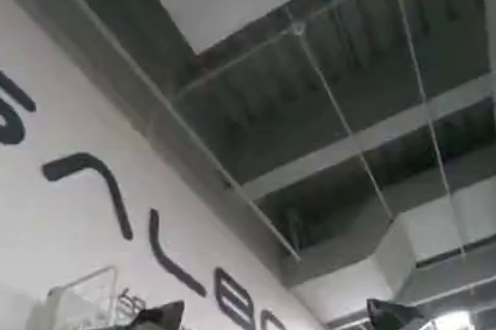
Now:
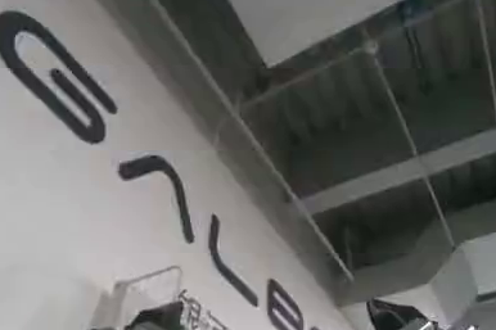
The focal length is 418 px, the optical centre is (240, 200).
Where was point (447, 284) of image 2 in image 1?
[389, 255]
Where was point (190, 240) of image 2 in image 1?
[129, 237]
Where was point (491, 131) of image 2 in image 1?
[417, 106]
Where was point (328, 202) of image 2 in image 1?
[269, 186]
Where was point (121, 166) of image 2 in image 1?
[45, 166]
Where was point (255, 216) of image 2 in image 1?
[196, 206]
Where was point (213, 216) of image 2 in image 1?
[152, 210]
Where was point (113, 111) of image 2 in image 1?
[31, 108]
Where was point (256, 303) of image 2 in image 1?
[204, 293]
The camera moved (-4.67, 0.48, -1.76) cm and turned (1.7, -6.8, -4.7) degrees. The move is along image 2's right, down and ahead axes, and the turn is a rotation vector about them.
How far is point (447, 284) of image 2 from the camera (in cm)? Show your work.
Same point in image 1: (389, 255)
Lens distortion: small
Without the rotation = (389, 255) rotated by (-1.7, 6.8, 4.7) degrees = (443, 286)
Disparity in x = 443 − 447 = -4 px, too small to triangulate
Depth ≈ 253.0 cm
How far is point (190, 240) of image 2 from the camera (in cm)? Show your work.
Same point in image 1: (129, 237)
Lens distortion: small
Without the rotation = (129, 237) rotated by (-1.7, 6.8, 4.7) degrees = (177, 241)
Disparity in x = 177 − 190 = -13 px
Pixels from centre = 177 − 240 = -63 px
Depth = (focal length × move right − pixels from centre × move ahead) ÷ disparity = (418 × (-4.67) − (-63) × (-1.76)) ÷ (-13) = (-1952.06 − 110.88) ÷ (-13) = -2062.94 ÷ (-13) = 158.7 cm
